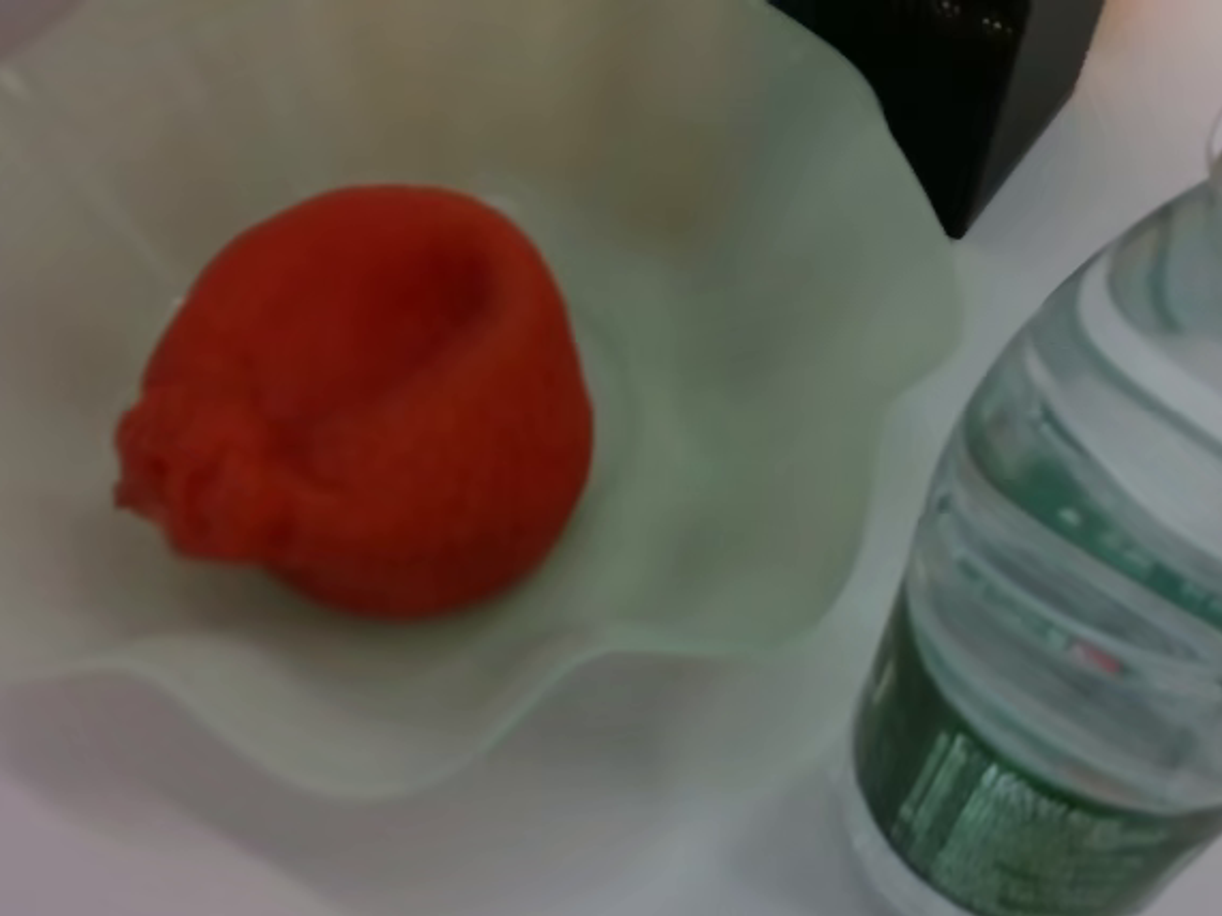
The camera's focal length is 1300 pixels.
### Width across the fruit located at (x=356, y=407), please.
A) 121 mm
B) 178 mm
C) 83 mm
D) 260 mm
C) 83 mm

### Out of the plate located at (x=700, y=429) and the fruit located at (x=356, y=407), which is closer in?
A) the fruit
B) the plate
A) the fruit

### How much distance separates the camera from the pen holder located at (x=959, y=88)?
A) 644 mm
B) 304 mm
B) 304 mm

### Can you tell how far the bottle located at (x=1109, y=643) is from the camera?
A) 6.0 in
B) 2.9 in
A) 6.0 in

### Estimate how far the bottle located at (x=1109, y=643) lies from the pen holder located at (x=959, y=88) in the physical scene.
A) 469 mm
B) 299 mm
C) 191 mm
C) 191 mm

